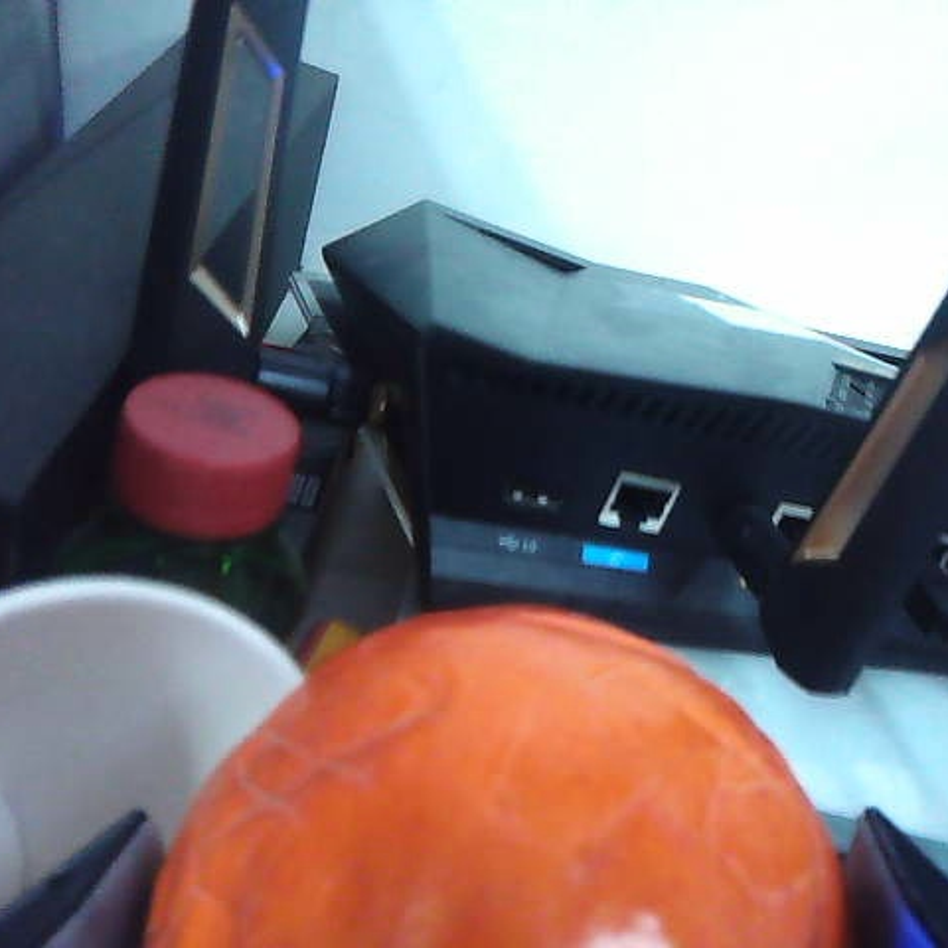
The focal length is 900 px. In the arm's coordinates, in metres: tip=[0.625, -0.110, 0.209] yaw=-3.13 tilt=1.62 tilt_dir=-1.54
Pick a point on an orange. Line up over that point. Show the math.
Orange: at (500, 790)
Going straight down, the gripper lands at: (506, 820)
Offset right in the image ≈ -0.002 m
Offset up in the image ≈ -0.011 m, after correcting for the viewing angle (in raw pixels, the point is above the landing spot)
Image right, in the arm's axes = (cos(yaw), sin(yaw)) = (cos(-3.13), sin(-3.13)) = (-1.000, -0.012)
Image up, in the arm's axes = (-sin(yaw), cos(yaw)) = (0.012, -1.000)
Move = offset right × image right + offset up × image up = -0.002 × (-1.000, -0.012) + (-0.011) × (0.012, -1.000) = (0.002, 0.011) m
New position = tip + move = (0.625, -0.110) + (0.002, 0.011) = (0.627, -0.099) m
Length of the move = √(0.002² + 0.011²) = 0.011 m
Lined up already (within 0.02 m)? 0.011 < 0.02, so yes
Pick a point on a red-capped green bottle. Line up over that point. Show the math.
Red-capped green bottle: at (204, 465)
Going straight down, the gripper lands at: (506, 820)
Offset right in the image ≈ -0.055 m
Offset up in the image ≈ 0.062 m
Image right, in the arm's axes = (cos(yaw), sin(yaw)) = (cos(-3.13), sin(-3.13)) = (-1.000, -0.012)
Image up, in the arm's axes = (-sin(yaw), cos(yaw)) = (0.012, -1.000)
Move = offset right × image right + offset up × image up = -0.055 × (-1.000, -0.012) + 0.062 × (0.012, -1.000) = (0.056, -0.061) m
New position = tip + move = (0.625, -0.110) + (0.056, -0.061) = (0.681, -0.171) m
Length of the move = √(0.056² + (-0.061)²) = 0.083 m
Lined up already (within 0.02 m)? 0.083 ≥ 0.02, so no
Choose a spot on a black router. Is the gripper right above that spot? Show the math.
Black router: at (619, 433)
Going straight down, the gripper lands at: (506, 820)
Offset right in the image ≈ 0.013 m
Offset up in the image ≈ 0.099 m
Image right, in the arm's axes = (cos(yaw), sin(yaw)) = (cos(-3.13), sin(-3.13)) = (-1.000, -0.012)
Image up, in the arm's axes = (-sin(yaw), cos(yaw)) = (0.012, -1.000)
Move = offset right × image right + offset up × image up = 0.013 × (-1.000, -0.012) + 0.099 × (0.012, -1.000) = (-0.012, -0.099) m
New position = tip + move = (0.625, -0.110) + (-0.012, -0.099) = (0.613, -0.209) m
Length of the move = √((-0.012)² + (-0.099)²) = 0.100 m
Lined up (within 0.02 m)? 0.100 ≥ 0.02, so no
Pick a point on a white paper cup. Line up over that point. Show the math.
White paper cup: at (66, 694)
Going straight down, the gripper lands at: (506, 820)
Offset right in the image ≈ -0.059 m
Offset up in the image ≈ 0.026 m
Image right, in the arm's axes = (cos(yaw), sin(yaw)) = (cos(-3.13), sin(-3.13)) = (-1.000, -0.012)
Image up, in the arm's axes = (-sin(yaw), cos(yaw)) = (0.012, -1.000)
Move = offset right × image right + offset up × image up = -0.059 × (-1.000, -0.012) + 0.026 × (0.012, -1.000) = (0.059, -0.025) m
New position = tip + move = (0.625, -0.110) + (0.059, -0.025) = (0.684, -0.135) m
Length of the move = √(0.059² + (-0.025)²) = 0.064 m
Lined up already (within 0.02 m)? 0.064 ≥ 0.02, so no
